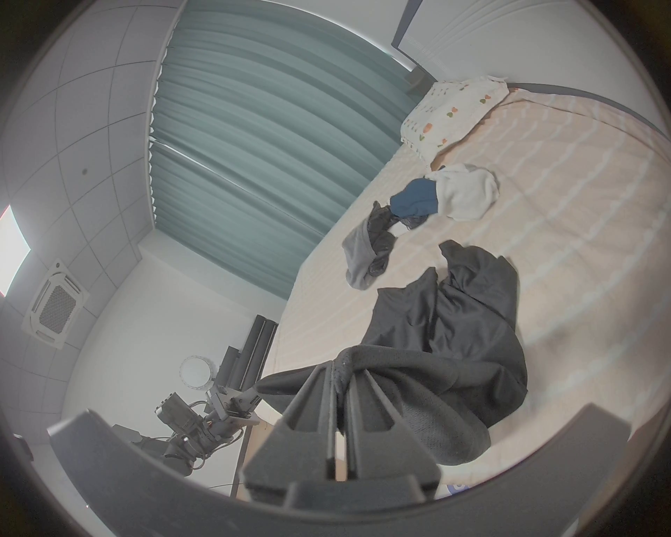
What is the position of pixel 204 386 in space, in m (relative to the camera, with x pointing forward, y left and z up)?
(2.007, 1.923, -1.724)

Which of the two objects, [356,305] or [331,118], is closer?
[356,305]

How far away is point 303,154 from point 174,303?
2.93m

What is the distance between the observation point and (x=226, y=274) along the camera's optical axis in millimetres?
2767

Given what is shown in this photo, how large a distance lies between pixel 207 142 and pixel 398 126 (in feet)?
5.88

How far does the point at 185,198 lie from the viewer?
72.69 inches

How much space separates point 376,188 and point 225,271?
278.1 cm

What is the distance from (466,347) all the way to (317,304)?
755mm

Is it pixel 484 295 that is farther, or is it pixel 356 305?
pixel 356 305

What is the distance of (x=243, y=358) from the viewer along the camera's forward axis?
2.30m

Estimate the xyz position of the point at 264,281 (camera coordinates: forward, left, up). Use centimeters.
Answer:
(286.3, 115.5, -21.6)

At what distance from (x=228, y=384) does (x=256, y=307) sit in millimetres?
1278

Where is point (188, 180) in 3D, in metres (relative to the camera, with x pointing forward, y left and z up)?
(1.662, 1.754, 1.052)

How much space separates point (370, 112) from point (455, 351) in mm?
1586

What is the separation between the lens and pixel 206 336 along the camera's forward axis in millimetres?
2376

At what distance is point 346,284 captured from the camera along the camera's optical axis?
0.74m

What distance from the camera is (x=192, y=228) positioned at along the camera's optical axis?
7.258 ft

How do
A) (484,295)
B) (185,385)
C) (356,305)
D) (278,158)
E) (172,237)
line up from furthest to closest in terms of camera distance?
(172,237) → (185,385) → (278,158) → (356,305) → (484,295)

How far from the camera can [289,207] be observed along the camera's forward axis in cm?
182.6

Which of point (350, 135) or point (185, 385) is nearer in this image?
point (350, 135)

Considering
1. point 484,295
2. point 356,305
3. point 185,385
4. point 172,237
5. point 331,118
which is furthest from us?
point 172,237

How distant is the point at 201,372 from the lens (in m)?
2.09

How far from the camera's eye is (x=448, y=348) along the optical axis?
26.2 cm
